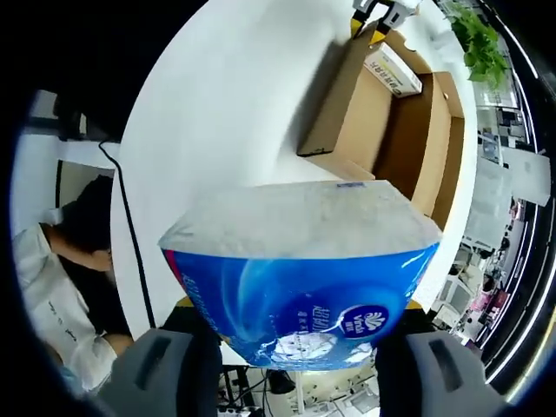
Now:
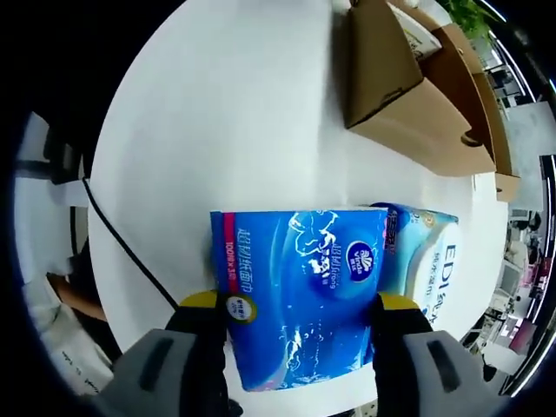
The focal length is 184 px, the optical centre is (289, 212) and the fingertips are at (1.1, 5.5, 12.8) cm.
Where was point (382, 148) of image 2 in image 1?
[328, 174]
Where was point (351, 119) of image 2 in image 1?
[301, 149]
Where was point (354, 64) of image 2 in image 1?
[323, 101]
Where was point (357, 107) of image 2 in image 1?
[307, 142]
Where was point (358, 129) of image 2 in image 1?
[306, 159]
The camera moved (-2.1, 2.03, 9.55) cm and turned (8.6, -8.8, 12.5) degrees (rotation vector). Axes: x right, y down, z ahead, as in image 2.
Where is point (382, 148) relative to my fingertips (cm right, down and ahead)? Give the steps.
In image 1: (328, 174)
Lens distortion: too large to triangulate
Depth ~ 16.0 cm
Right of the camera ~ 9.4 cm
Down from the camera ~ -6.5 cm
From the fingertips = (right, down, depth) - fingertips = (9.4, -6.5, 16.0) - (1.1, 5.5, 12.8) = (8.3, -12.0, 3.2) cm
Between the fingers? no
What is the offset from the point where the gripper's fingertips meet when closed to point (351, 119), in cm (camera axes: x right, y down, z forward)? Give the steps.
In image 1: (301, 149)
Lens distortion: too large to triangulate
Depth ~ 14.4 cm
Right of the camera ~ 5.6 cm
Down from the camera ~ -8.4 cm
From the fingertips = (right, down, depth) - fingertips = (5.6, -8.4, 14.4) - (1.1, 5.5, 12.8) = (4.5, -13.9, 1.6) cm
Between the fingers? no
